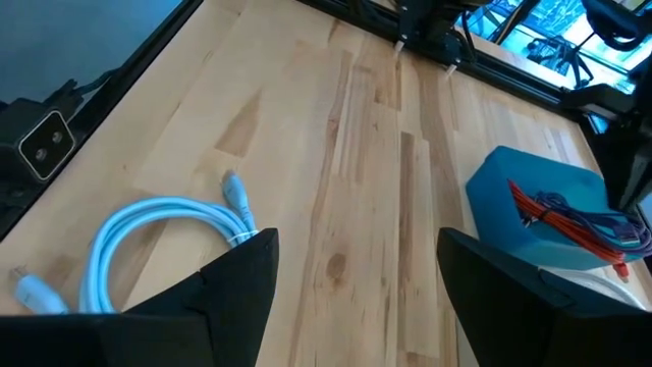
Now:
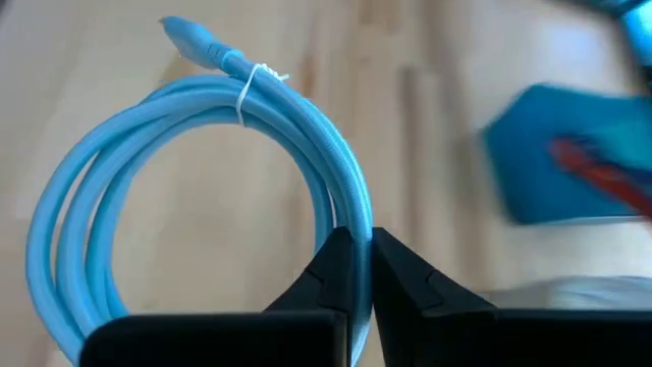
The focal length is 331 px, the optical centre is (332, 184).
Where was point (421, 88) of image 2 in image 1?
[416, 149]
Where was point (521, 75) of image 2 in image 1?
hidden
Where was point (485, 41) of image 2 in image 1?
[468, 123]
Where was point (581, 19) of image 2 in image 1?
[548, 117]
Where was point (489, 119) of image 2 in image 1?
[471, 177]
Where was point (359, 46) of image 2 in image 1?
[371, 117]
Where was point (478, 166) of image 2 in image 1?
[460, 209]
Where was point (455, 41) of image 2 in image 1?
[445, 121]
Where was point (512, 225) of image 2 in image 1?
hidden
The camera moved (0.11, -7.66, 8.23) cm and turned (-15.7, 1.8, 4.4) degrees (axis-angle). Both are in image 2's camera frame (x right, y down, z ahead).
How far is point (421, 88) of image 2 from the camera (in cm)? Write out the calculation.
In image 1: (416, 149)
Lens distortion: small
With the camera's turn undone = (416, 149) rotated by (15.7, -1.8, -4.4) degrees = (404, 46)
Disparity in y = 46 − 88 = -42 px
Pixels from centre = 46 − 184 = -138 px
Depth = (focal length × move down − pixels from centre × move ahead) / disparity = (331 × (-7.66) − (-138) × 8.23) / (-42) = (-2535.46 − (-1135.74)) / (-42) = -1399.72 / (-42) = 33.3 cm
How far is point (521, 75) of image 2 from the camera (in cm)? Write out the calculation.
In image 1: hidden, so can't triangulate
Estimated depth ≈ 39.9 cm
